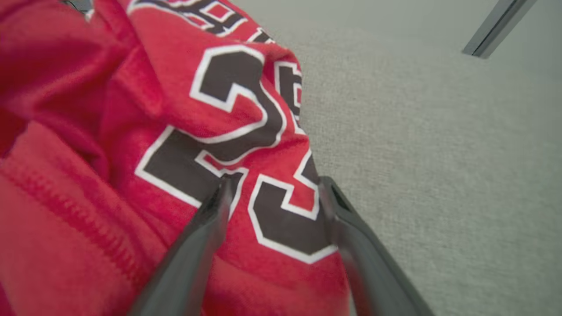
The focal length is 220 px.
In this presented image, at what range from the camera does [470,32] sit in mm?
491

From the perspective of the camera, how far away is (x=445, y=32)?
1.649 ft

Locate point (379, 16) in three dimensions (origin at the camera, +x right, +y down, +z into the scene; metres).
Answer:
(0.242, -0.371, 0.513)

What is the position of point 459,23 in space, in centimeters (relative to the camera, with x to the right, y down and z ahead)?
(42.1, -34.2, 48.1)

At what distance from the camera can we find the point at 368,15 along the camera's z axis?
51.7cm

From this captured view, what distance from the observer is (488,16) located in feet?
1.49

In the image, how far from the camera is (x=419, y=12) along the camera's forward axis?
0.48m

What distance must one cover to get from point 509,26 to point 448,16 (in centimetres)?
14.0

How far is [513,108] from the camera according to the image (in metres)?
0.17

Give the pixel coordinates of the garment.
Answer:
[197,131]

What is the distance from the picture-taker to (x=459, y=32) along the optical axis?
0.49m

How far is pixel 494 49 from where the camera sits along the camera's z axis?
497mm
